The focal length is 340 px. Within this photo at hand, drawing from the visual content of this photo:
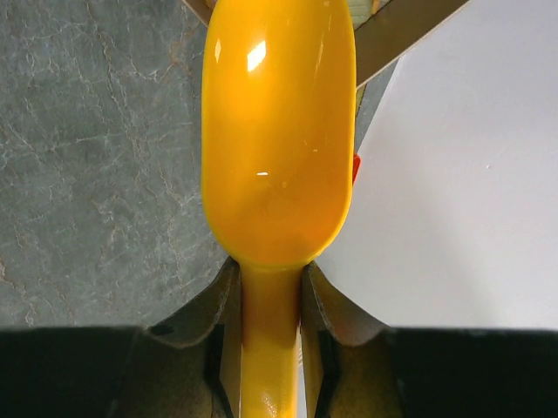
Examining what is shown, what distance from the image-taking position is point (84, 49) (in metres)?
0.216

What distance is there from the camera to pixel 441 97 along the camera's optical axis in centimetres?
52.1

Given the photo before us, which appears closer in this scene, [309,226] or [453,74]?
[309,226]

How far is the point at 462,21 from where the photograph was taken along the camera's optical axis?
1.568 ft

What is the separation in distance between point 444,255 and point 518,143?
21.1 cm

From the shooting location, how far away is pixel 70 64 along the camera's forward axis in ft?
0.706

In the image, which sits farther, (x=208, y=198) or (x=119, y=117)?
(x=119, y=117)

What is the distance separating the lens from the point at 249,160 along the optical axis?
0.110m

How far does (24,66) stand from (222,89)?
6.53 inches

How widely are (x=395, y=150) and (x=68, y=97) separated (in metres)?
0.504

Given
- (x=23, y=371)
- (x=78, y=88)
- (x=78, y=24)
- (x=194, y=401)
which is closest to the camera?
(x=23, y=371)

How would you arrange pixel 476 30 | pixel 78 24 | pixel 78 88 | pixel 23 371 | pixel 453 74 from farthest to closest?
pixel 453 74 → pixel 476 30 → pixel 78 88 → pixel 78 24 → pixel 23 371

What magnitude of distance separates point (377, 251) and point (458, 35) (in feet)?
1.264

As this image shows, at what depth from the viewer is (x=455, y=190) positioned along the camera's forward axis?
0.543m

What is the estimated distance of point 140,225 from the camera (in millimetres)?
340

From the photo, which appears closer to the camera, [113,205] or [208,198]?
[208,198]

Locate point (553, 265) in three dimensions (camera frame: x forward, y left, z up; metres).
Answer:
(0.481, -0.394, -0.079)

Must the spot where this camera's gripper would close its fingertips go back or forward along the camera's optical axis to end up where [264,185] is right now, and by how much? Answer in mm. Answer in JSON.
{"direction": "back", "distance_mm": 37}

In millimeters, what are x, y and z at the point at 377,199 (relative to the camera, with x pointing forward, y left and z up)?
(639, -187, 19)

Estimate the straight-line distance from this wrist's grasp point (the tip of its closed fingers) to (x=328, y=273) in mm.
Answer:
641

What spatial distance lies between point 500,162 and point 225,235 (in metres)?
0.513

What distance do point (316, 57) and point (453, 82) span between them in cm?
49.4

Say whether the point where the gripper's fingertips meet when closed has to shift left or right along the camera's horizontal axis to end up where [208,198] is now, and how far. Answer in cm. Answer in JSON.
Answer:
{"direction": "left", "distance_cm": 2.2}

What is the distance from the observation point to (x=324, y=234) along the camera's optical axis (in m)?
0.118

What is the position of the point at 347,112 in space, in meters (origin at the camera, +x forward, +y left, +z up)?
(0.112, -0.023, 0.032)

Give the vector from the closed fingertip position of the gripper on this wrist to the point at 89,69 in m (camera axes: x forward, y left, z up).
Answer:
(0.076, 0.124, 0.115)

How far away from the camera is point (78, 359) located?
31 millimetres
